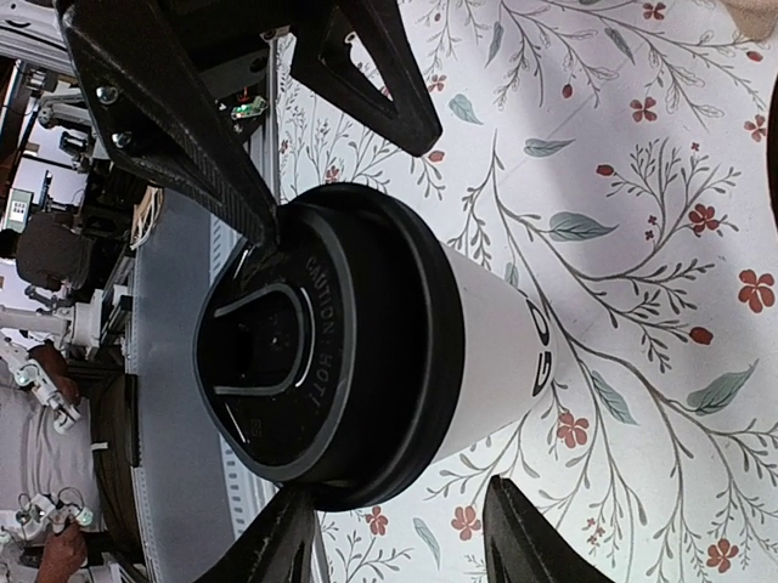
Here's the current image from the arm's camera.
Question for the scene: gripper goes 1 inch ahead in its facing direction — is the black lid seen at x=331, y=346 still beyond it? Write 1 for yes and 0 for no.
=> 0
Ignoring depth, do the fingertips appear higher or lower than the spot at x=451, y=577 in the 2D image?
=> higher
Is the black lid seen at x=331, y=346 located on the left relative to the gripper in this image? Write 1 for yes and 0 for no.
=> 1
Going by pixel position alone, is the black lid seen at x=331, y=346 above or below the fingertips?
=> above
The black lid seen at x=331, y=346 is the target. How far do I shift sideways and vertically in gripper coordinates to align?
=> left by 1.4 cm, up by 3.9 cm
